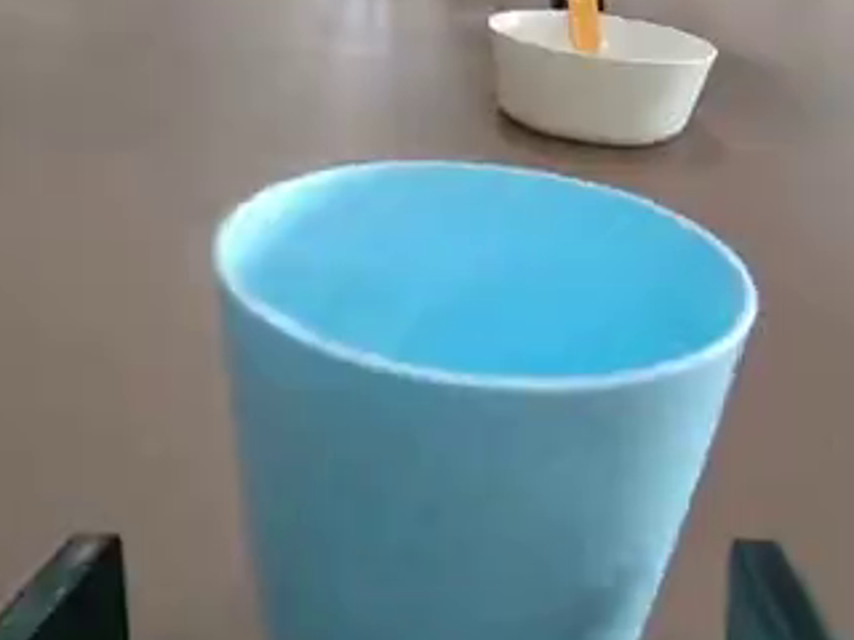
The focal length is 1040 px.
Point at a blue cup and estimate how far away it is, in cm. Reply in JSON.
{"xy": [487, 356], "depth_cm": 18.5}
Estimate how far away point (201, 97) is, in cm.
50.9
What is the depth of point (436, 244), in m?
0.181
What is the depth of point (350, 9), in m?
0.775
